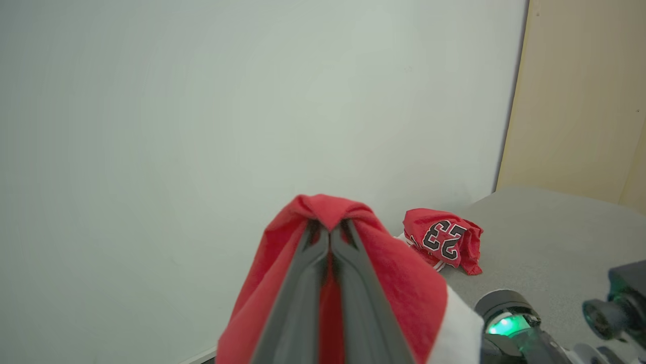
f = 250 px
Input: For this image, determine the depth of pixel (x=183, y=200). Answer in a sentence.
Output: Looking through the camera, pixel (x=183, y=200) is about 55.1 cm away.
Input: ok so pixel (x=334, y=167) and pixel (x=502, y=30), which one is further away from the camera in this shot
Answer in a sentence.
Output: In this photo, of pixel (x=334, y=167) and pixel (x=502, y=30), the more distant one is pixel (x=502, y=30).
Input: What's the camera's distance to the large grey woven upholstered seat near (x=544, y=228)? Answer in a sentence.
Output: The distance between the lens and the large grey woven upholstered seat near (x=544, y=228) is 68.0 cm.
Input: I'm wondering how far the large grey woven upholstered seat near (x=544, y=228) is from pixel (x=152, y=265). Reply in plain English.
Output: Straight-line distance, pixel (x=152, y=265) to the large grey woven upholstered seat near (x=544, y=228): 103.0 cm.
